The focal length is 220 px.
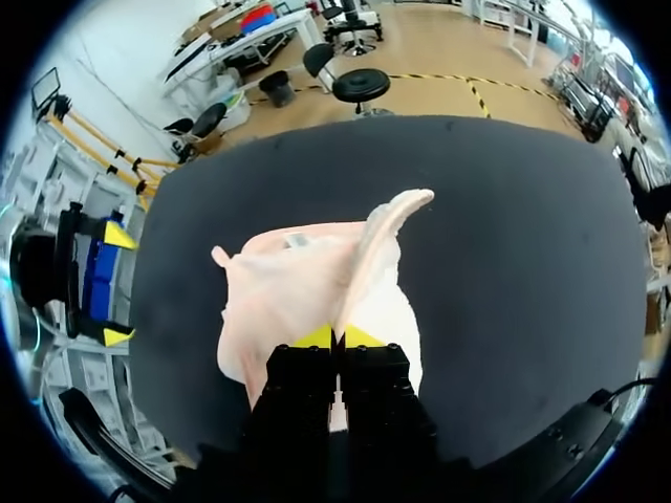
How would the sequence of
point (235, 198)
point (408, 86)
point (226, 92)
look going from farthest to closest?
point (226, 92), point (408, 86), point (235, 198)

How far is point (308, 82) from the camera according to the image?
160.8cm

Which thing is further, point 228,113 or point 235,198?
point 228,113

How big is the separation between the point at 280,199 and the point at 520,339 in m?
0.35

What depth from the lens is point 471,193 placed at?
0.23 metres

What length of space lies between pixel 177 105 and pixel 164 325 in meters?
2.49

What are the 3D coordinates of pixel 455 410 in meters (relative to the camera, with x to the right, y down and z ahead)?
(0.122, 0.172, 0.163)

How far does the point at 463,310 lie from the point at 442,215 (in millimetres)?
107

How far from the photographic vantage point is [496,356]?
0.17 metres

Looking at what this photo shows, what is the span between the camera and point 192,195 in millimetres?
371

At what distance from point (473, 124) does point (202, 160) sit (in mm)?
529

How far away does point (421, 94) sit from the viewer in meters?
1.23

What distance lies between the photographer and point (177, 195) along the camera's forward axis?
1.291ft

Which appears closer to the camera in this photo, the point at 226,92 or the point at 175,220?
the point at 175,220

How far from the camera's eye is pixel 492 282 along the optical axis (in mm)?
192

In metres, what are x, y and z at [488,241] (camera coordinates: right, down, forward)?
(0.163, -0.007, 0.205)

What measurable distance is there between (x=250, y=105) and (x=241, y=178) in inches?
83.01

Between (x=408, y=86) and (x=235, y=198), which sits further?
(x=408, y=86)

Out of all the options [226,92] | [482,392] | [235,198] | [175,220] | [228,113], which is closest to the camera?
[482,392]

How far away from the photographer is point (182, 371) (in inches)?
10.46

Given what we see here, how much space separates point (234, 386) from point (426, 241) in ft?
1.02

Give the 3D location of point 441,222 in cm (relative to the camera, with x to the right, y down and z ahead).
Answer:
(11.3, -2.8, 22.6)

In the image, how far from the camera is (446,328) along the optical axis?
194 mm
